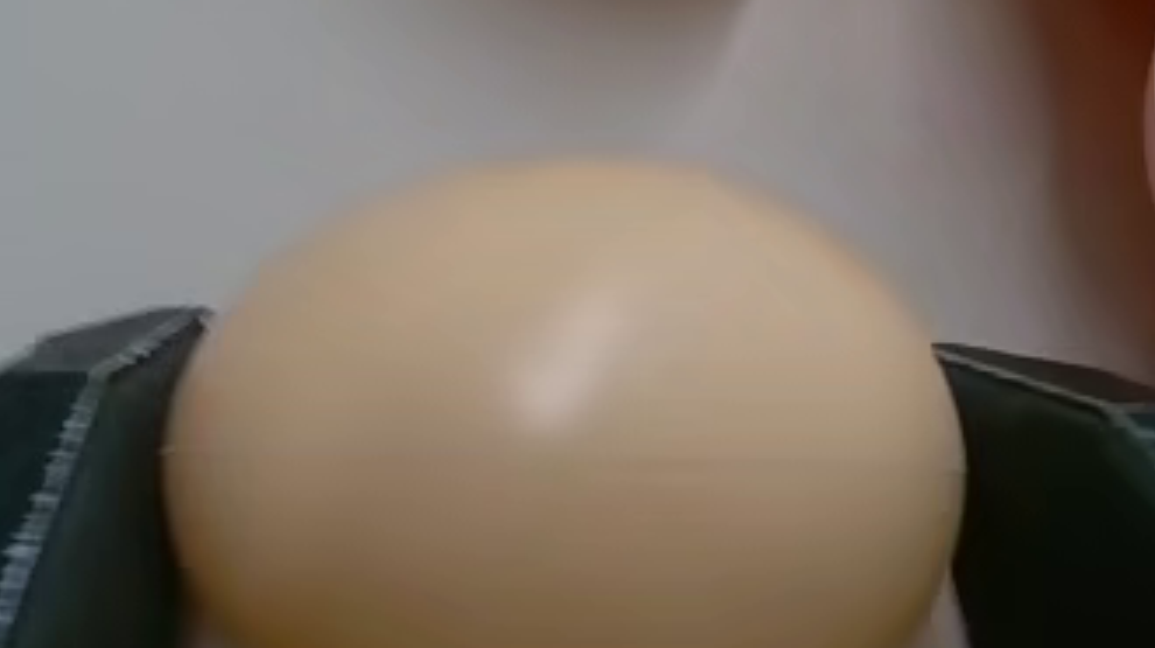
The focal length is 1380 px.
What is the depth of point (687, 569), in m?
0.072
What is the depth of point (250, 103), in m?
0.116
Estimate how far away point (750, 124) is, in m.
0.125
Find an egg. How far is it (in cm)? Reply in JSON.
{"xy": [565, 464], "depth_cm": 7.2}
